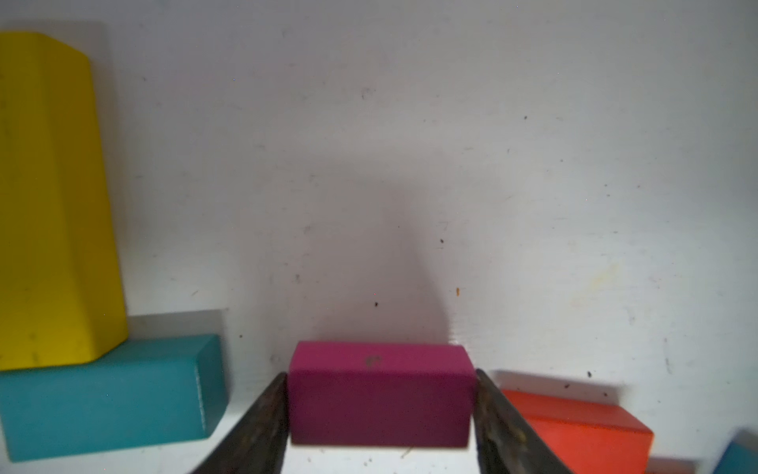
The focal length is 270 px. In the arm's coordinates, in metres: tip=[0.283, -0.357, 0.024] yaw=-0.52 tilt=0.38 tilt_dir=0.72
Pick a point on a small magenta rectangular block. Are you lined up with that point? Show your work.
Small magenta rectangular block: at (379, 411)
Going straight down, the gripper lands at: (377, 382)
Error right in the picture ≈ -0.001 m
Error up in the picture ≈ 0.000 m
Picture right, in the arm's axes = (cos(yaw), sin(yaw)) = (cos(-0.52), sin(-0.52)) = (0.868, -0.497)
Picture up, in the arm's axes = (-sin(yaw), cos(yaw)) = (0.497, 0.868)
Move = error right * picture right + error up * picture up = -0.001 * (0.868, -0.497) + 0.000 * (0.497, 0.868) = (-0.001, 0.000) m
New position = tip + move = (0.283, -0.357) + (-0.001, 0.000) = (0.282, -0.357) m
Length of the move = sqrt((-0.001)^2 + 0.000^2) = 0.001 m
Lined up (within 0.02 m)? 0.001 < 0.02, so yes
